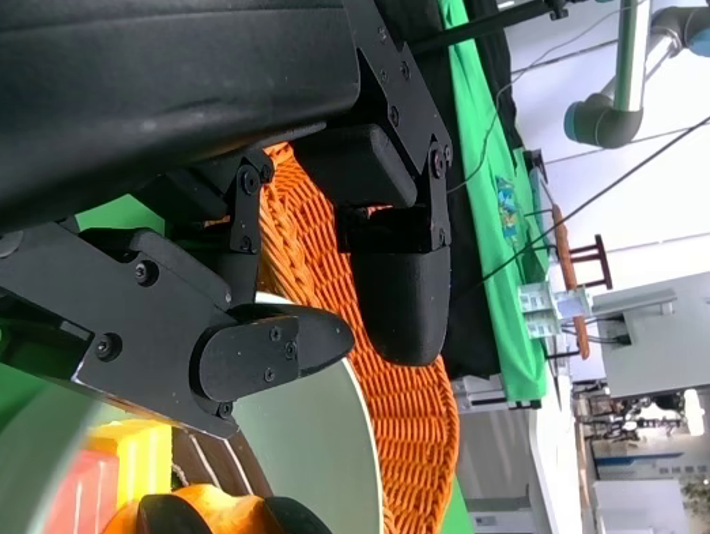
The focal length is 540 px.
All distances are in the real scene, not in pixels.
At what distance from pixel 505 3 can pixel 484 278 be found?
0.85 meters

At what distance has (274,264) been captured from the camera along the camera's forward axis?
0.851 ft

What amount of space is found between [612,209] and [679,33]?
2.038 feet

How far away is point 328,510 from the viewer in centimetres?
27.5

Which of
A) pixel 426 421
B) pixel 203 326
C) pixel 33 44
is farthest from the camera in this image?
pixel 426 421

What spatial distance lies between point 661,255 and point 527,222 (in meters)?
0.96

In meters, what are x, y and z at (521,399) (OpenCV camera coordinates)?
(0.319, 0.253, 1.013)

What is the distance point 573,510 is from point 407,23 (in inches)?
47.71

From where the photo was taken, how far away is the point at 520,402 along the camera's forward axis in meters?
1.03

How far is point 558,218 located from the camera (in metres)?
1.27

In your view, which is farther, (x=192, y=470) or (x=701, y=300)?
(x=701, y=300)

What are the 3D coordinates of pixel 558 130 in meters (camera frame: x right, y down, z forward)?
(0.694, -0.466, 1.782)

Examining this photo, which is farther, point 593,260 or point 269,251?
point 593,260

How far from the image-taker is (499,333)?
962 millimetres

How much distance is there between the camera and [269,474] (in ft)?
0.95

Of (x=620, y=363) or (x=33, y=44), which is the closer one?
(x=33, y=44)

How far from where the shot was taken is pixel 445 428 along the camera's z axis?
446 mm

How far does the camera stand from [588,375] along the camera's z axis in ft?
7.04

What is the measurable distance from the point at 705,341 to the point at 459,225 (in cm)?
74.6

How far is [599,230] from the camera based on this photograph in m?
1.90

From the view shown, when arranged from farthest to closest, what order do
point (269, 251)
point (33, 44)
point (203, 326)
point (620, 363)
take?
point (620, 363)
point (269, 251)
point (203, 326)
point (33, 44)

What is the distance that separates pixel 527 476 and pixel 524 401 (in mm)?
253

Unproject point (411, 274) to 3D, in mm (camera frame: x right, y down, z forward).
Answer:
(16, 2, 154)
